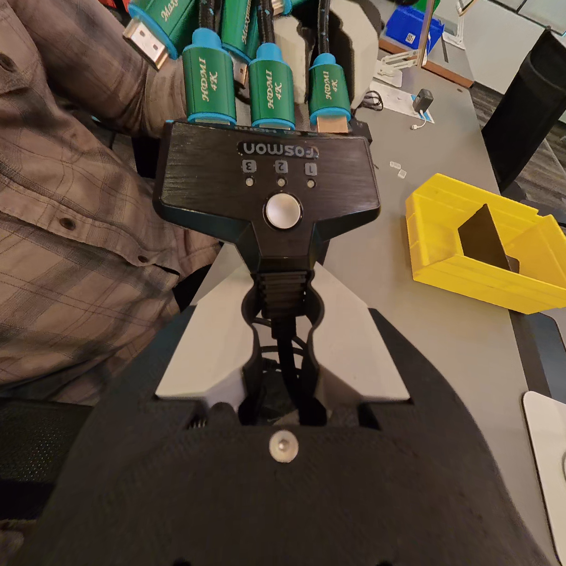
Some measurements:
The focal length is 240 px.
### How far away does the spot at pixel 493,187 sit from the point where this was shot? In metres, please. Digits only.
0.828

### How much distance separates the camera from the spot at pixel 317,488? In metres, please. Digits only.
0.044

### Which of the spot at pixel 383,105 and the spot at pixel 63,236 is at the front, depth-wise?
spot at pixel 63,236

### I'd like the distance from the camera to the spot at pixel 251,406. In metres, please. Digits only.
0.279

### What's the distance to the spot at pixel 97,434 from the camera position? In metres, please. Digits only.
0.055

### Calculate the distance from the spot at pixel 97,434 to the spot at pixel 317,488. In metres, please. Digits only.
0.050

### In this picture, how far from the camera is the spot at pixel 564,192? In metres, please. Digits only.
2.653

